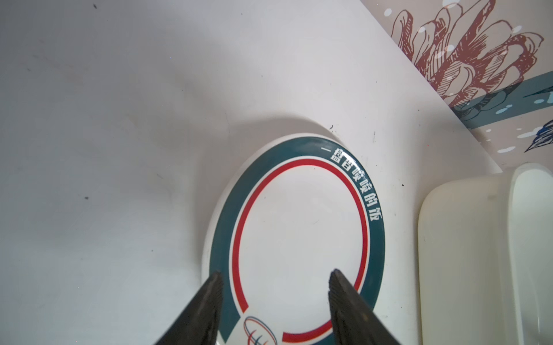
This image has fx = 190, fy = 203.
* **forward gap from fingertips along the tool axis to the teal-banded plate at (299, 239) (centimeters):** 6.4
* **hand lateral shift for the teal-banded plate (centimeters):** 2.3 right
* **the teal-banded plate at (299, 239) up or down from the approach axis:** down
